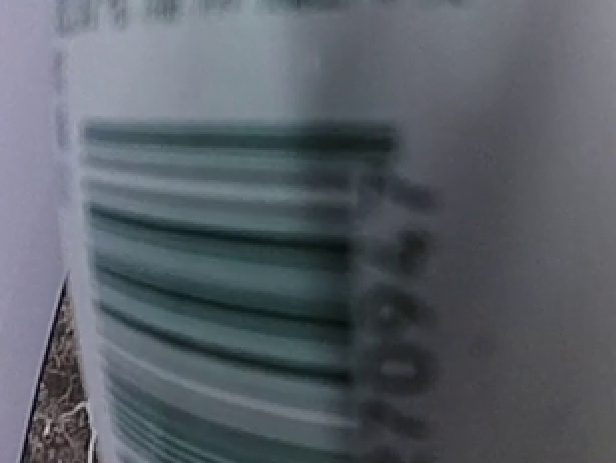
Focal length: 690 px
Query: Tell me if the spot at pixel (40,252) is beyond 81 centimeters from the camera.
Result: No.
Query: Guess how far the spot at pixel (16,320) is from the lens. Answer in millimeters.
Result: 621
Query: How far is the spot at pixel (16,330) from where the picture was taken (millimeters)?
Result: 622
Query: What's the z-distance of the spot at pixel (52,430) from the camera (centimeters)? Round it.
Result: 57
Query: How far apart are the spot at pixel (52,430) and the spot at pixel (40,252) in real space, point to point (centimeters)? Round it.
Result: 17
